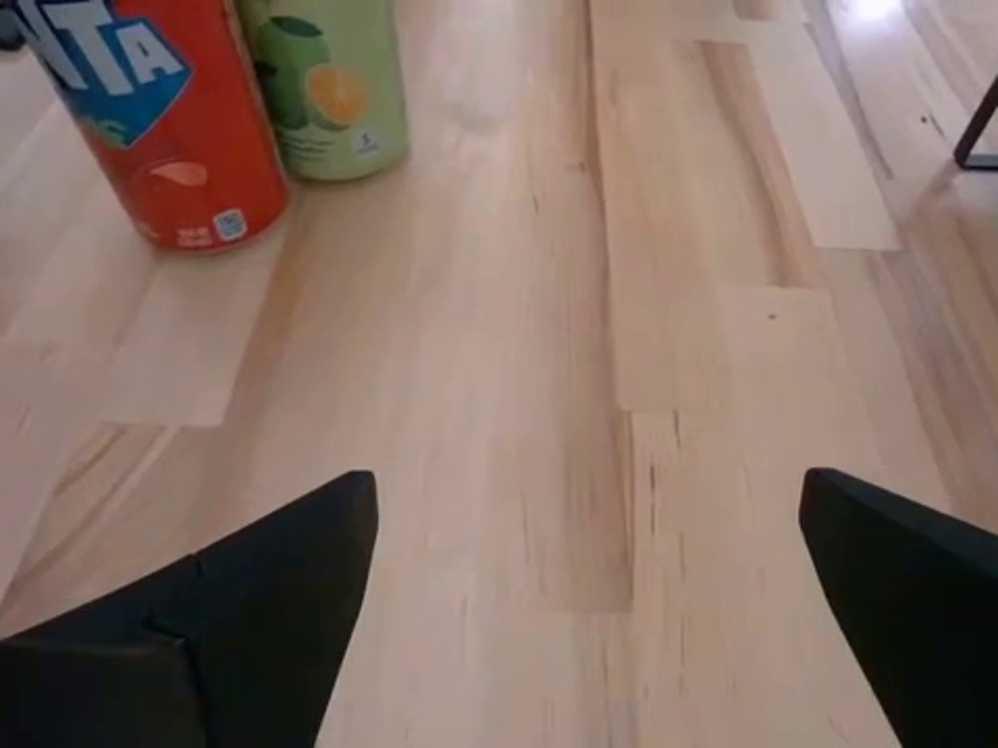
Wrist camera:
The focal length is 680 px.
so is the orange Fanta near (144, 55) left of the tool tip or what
Yes.
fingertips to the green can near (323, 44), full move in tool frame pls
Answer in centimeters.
Left 9.1cm; up 8.5cm; forward 18.7cm.
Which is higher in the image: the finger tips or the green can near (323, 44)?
The green can near (323, 44).
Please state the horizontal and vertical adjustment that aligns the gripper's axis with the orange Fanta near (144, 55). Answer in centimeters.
Left 13.3cm; up 7.7cm.
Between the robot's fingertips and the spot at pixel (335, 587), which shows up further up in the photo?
The robot's fingertips.
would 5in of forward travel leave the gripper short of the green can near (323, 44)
Yes.
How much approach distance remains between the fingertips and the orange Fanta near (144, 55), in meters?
0.136m.
